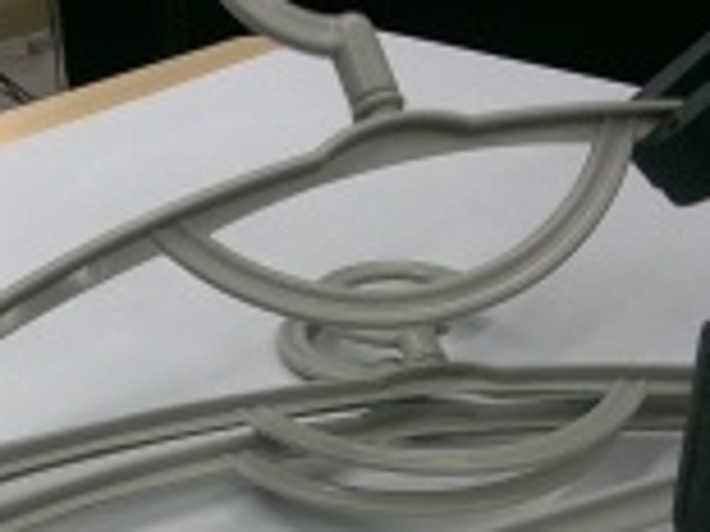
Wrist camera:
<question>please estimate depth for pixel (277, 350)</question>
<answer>35.8 cm</answer>
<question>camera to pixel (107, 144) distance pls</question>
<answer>53.9 cm</answer>
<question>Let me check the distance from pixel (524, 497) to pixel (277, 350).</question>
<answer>11.0 cm</answer>
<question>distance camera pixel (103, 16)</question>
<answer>157.8 cm</answer>
